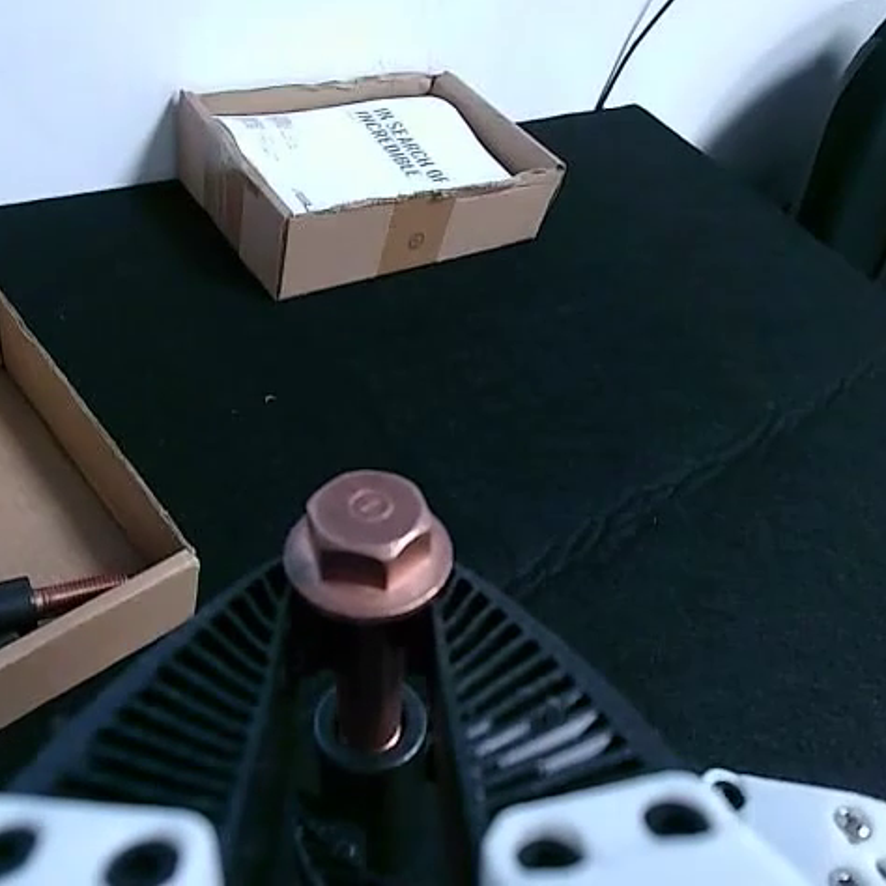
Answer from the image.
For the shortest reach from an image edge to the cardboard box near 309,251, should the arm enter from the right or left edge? left
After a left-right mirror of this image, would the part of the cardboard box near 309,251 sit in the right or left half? right
